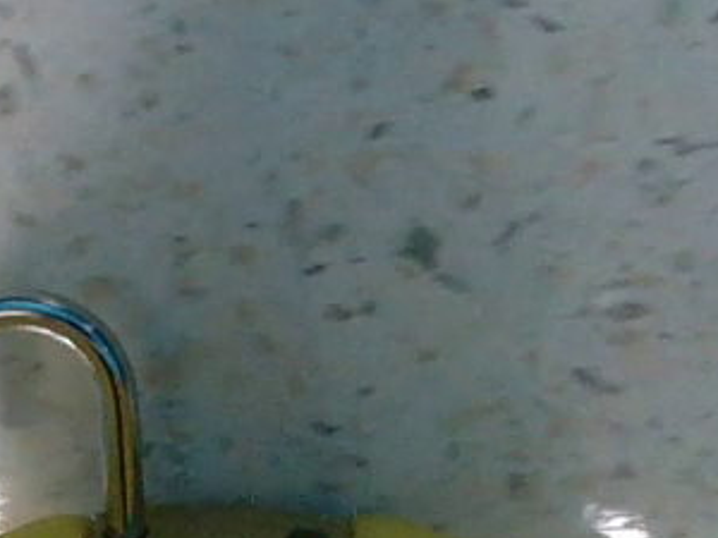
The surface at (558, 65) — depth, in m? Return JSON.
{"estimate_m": 0.08}

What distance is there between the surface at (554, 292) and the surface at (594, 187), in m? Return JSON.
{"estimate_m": 0.01}

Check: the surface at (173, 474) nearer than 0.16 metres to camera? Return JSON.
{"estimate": true}

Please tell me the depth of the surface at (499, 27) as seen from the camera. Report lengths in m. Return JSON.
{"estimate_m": 0.08}

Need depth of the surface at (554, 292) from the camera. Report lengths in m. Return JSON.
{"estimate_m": 0.09}

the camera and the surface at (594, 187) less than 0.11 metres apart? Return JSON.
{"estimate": true}

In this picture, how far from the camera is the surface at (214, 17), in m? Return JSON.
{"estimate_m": 0.08}

